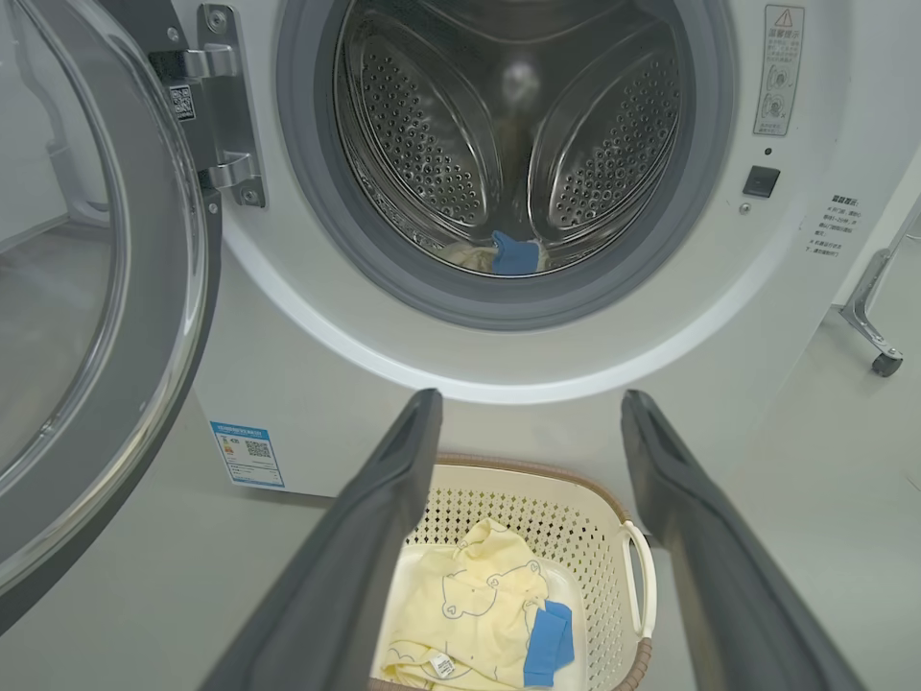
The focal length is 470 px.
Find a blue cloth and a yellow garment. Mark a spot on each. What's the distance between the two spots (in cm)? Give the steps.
Blue cloth: pixel (515, 262), depth ~ 43.9 cm
Yellow garment: pixel (477, 596), depth ~ 48.7 cm
Difference in the image plane ~ 34.1 cm
Depth difference = 48.7 - 43.9 = 4.8 cm
Straight-line distance = sqrt(difference in the image plane**2 + depth difference**2) = sqrt(34.1**2 + 4.8**2) = 34.4 cm
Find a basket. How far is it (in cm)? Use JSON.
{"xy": [541, 500], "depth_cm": 53.2}
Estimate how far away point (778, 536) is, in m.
0.652
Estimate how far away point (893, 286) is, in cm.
151.0
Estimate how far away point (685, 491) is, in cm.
7.9
